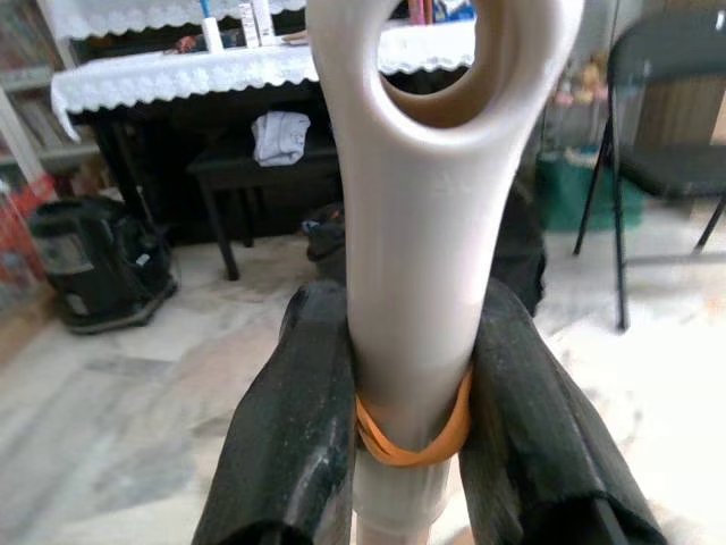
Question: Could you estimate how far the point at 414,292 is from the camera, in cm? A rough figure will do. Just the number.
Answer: 6

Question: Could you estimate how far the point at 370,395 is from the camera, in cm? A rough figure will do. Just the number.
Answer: 7

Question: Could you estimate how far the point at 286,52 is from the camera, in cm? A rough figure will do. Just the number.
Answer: 133

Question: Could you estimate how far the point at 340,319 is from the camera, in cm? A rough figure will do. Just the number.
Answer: 7

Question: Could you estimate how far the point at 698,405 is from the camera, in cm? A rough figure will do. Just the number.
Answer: 100

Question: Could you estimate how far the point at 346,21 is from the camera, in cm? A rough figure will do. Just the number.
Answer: 7

